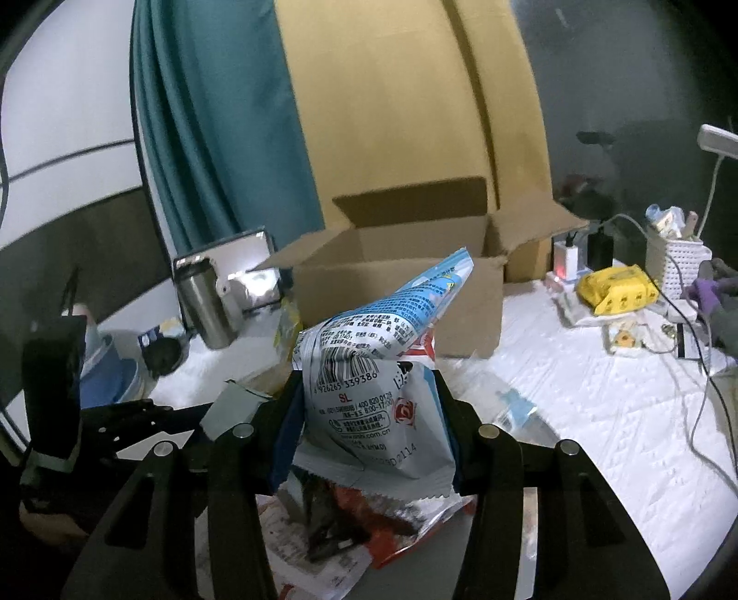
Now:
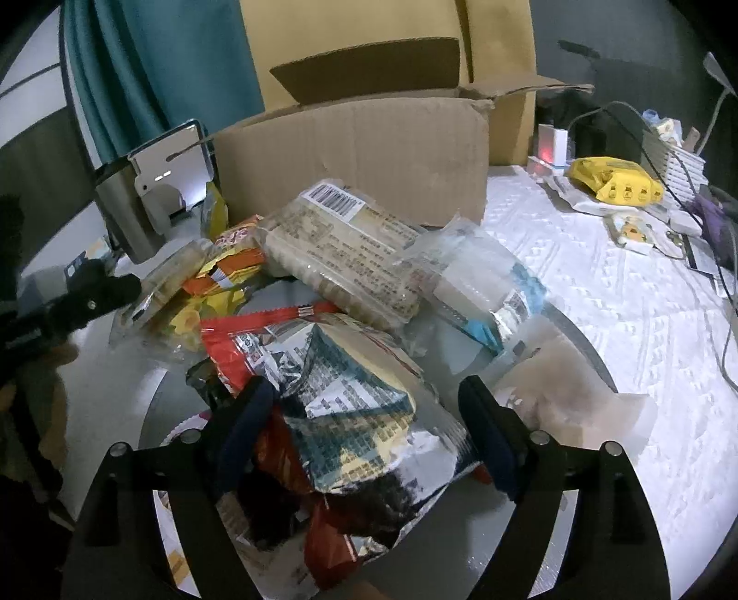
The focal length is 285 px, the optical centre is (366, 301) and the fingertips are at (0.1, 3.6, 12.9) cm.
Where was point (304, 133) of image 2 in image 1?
[362, 278]
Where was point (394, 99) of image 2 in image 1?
[432, 258]
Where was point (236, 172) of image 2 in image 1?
[311, 301]
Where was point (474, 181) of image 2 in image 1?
[492, 318]
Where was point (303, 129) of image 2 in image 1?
[361, 276]
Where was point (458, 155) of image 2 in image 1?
[480, 301]
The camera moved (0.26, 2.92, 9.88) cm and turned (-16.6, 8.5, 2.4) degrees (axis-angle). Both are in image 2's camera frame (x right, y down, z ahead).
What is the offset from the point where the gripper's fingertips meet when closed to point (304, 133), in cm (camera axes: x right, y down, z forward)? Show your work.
Match in image 1: (362, 278)
Lens distortion: too large to triangulate
Estimated depth ≈ 21.3 cm
Right of the camera ≈ -5.4 cm
Down from the camera ≈ -14.6 cm
Offset = (right, down, depth) − fingertips = (-5.4, -14.6, 21.3) − (0.1, 3.6, 12.9) = (-5.5, -18.2, 8.4) cm
Between the fingers? no
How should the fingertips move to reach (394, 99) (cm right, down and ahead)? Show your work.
Match in image 1: (432, 258)
Lens distortion: too large to triangulate
Estimated depth ≈ 18.6 cm
Right of the camera ≈ 2.3 cm
Down from the camera ≈ -16.2 cm
Offset = (right, down, depth) − fingertips = (2.3, -16.2, 18.6) − (0.1, 3.6, 12.9) = (2.2, -19.8, 5.7) cm
Between the fingers? no
